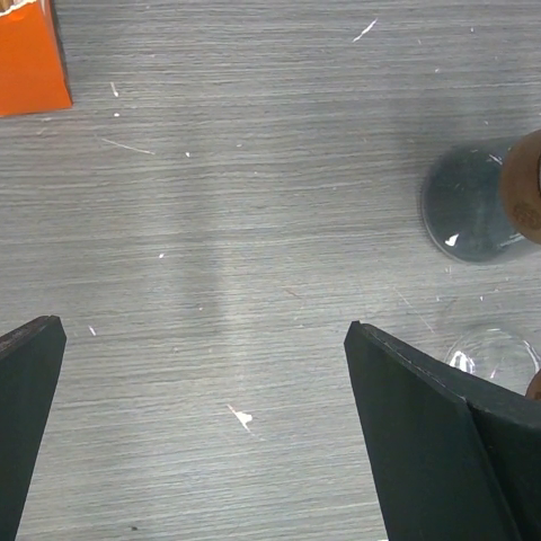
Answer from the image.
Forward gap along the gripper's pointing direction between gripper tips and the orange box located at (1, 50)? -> About 0.154 meters.
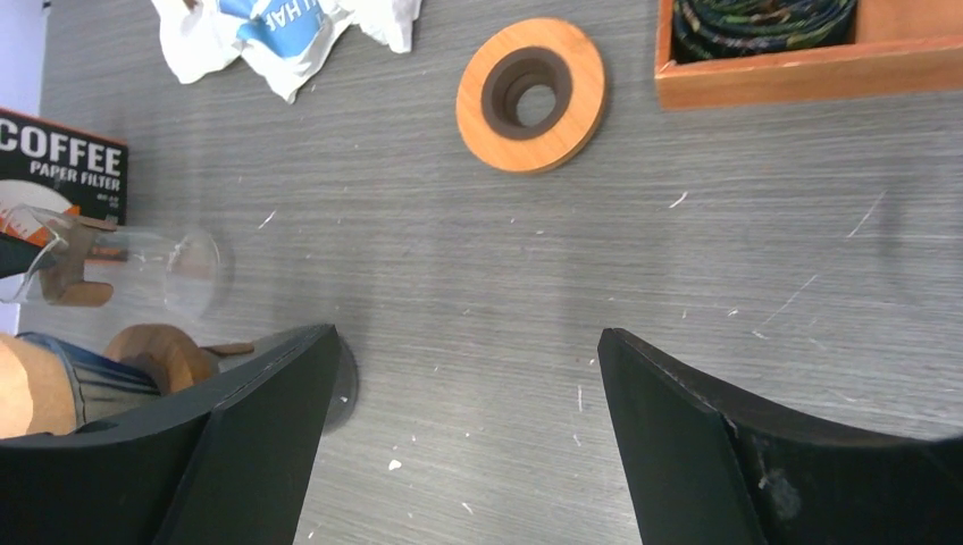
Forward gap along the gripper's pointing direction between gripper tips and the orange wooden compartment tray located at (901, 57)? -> About 0.132 meters.
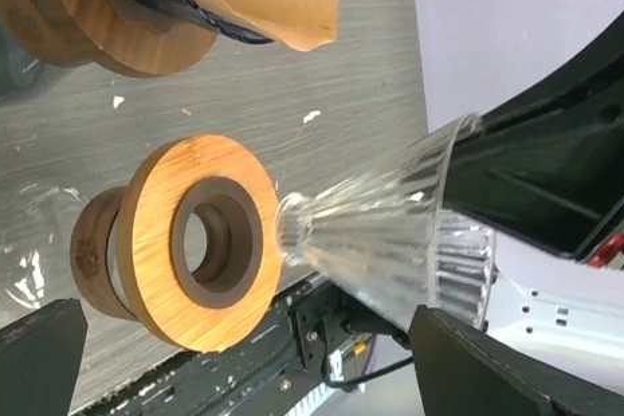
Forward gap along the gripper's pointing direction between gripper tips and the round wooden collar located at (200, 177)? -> About 0.109 meters.
